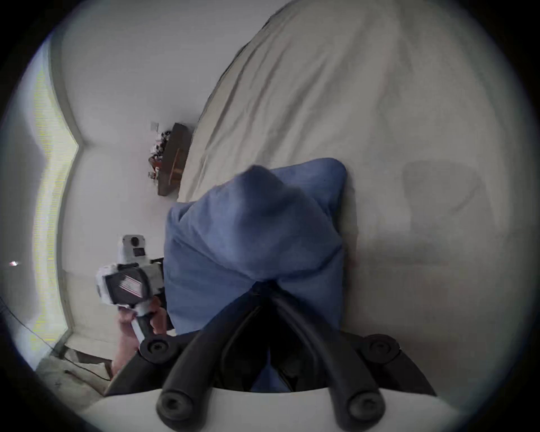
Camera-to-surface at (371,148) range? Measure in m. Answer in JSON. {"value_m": 0.072}
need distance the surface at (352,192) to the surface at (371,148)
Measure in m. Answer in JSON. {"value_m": 0.027}
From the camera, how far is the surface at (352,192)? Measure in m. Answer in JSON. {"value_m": 0.082}
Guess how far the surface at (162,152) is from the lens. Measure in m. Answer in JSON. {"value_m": 1.412}
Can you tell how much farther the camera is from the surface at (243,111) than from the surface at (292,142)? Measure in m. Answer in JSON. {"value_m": 0.123}
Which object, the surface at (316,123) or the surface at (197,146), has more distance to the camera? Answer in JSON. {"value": "surface at (197,146)"}
